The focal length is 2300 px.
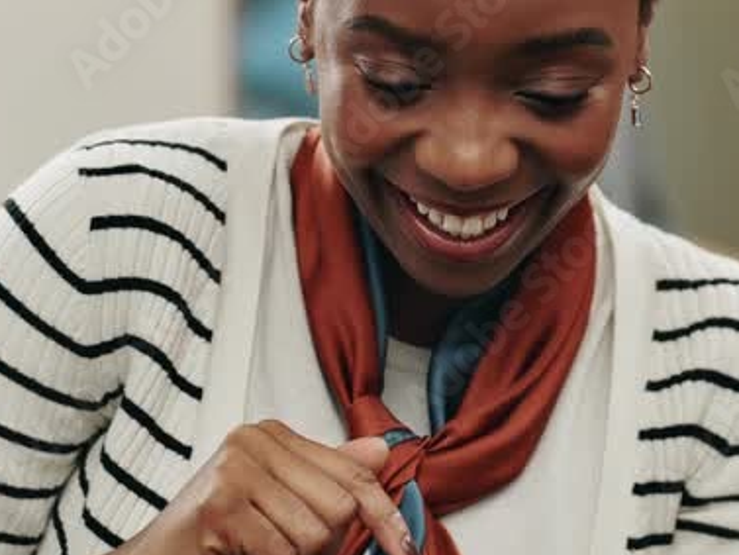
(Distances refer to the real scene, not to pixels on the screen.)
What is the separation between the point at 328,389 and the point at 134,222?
0.13 m

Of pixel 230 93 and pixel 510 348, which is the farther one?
pixel 230 93

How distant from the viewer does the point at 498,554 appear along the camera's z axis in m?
1.12

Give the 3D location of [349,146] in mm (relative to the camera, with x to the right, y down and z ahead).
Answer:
(-9, -58, 1022)

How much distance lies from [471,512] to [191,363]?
0.51ft

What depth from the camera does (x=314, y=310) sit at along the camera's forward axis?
1.13 meters

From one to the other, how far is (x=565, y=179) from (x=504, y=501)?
0.19m

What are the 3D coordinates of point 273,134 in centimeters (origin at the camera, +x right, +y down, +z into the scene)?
(-5, -7, 118)

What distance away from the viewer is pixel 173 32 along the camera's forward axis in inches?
154

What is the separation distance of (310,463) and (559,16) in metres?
0.22

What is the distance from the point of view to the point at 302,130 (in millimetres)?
1195

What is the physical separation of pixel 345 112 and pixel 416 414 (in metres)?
0.20

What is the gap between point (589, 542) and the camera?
3.71 feet

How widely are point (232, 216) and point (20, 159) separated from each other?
2.73 metres

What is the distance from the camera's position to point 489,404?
1.11m

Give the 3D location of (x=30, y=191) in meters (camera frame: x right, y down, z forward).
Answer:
(-0.17, -0.04, 1.13)

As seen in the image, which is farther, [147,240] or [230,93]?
[230,93]

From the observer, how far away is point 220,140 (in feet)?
3.88

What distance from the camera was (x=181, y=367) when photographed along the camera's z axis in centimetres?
113

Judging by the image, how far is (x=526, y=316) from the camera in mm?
1145
